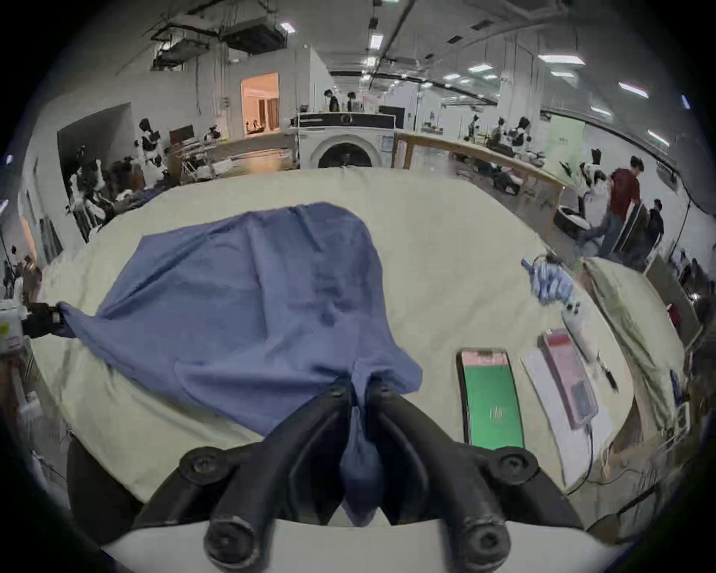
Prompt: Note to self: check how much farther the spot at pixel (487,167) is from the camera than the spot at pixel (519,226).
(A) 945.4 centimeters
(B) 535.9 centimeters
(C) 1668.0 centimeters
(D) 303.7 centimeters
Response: D

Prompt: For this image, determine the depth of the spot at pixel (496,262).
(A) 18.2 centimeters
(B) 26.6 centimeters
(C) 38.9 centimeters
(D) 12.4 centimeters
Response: C

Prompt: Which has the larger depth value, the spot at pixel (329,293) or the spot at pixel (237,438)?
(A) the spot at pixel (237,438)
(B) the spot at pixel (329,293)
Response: B

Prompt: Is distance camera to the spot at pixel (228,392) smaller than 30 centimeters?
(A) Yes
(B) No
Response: A

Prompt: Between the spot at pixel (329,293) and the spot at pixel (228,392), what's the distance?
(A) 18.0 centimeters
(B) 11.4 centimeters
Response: A

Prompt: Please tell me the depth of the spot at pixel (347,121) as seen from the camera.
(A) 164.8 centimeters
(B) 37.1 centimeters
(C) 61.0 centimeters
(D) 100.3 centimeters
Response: D

